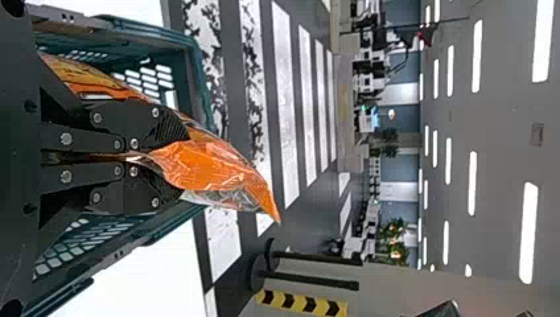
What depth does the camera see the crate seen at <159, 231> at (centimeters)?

27.9 cm

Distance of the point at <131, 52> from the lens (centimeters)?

32.2 cm

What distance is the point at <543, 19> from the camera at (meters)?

3.026 m

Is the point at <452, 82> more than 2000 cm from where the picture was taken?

no

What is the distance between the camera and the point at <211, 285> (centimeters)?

191.6 cm

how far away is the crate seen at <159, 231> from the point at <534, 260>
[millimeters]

4385 mm

